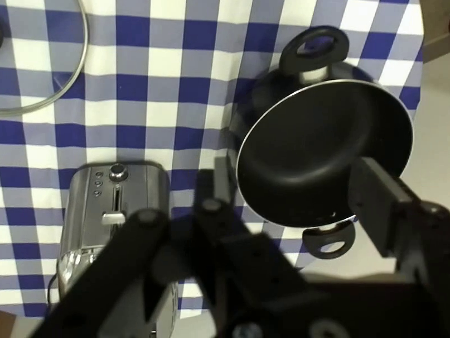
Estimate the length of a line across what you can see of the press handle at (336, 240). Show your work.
Physical size: about 8.7 cm
Endpoints: (305, 247), (354, 236)
Apparent size = sqrt((354 - 305)^2 + (247 - 236)^2) = 50 px
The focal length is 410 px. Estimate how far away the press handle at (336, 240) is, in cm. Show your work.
Distance from the camera = focal length * physical size / apparent size = 410 * 8.7 / 50 = 71.3 cm
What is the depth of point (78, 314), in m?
0.09
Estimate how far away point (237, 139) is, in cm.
53.7
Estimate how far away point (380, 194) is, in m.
0.14
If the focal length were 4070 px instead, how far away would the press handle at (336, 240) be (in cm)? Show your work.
Distance from the camera = focal length * physical size / apparent size = 4070 * 8.7 / 50 = 708.2 cm
